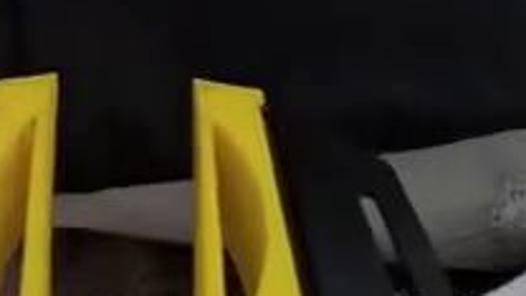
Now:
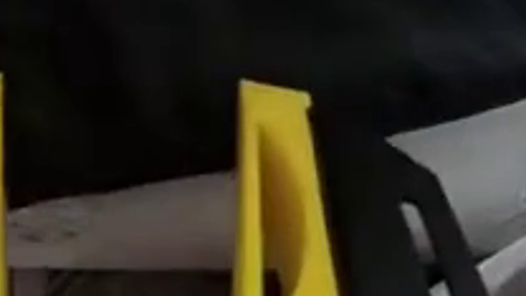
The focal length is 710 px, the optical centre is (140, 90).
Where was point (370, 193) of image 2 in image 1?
moved
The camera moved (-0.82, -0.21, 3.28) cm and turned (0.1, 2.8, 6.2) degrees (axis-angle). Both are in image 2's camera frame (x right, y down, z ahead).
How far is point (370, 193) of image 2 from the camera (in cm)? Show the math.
Same point in image 1: it moved, so can't triangulate
Depth: about 9.6 cm
